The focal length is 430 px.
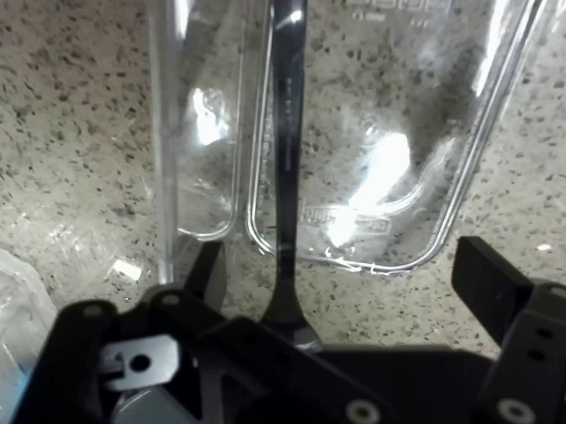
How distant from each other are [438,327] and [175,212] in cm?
15.6

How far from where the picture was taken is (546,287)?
126 millimetres

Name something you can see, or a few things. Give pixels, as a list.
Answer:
- clear plastic container (459, 188)

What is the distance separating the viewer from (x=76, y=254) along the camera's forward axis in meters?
0.237

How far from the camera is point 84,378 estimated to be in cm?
8.3

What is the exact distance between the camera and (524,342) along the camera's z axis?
0.308 feet

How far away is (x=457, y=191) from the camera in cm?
19.9

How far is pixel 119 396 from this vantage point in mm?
104

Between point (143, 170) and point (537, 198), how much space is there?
18.0cm

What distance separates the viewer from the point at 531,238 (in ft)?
0.685

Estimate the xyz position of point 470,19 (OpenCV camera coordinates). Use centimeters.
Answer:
(6.8, -7.0, 16.2)

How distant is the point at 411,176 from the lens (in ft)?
0.644

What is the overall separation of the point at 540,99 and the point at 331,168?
0.086 meters

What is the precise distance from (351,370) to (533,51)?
144 millimetres

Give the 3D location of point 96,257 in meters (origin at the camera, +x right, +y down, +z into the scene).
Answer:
(-0.105, 0.025, 0.237)

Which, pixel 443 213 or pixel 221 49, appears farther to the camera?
pixel 443 213

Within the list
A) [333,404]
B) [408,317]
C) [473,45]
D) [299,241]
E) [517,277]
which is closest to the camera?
[333,404]

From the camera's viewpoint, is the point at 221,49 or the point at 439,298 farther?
the point at 439,298
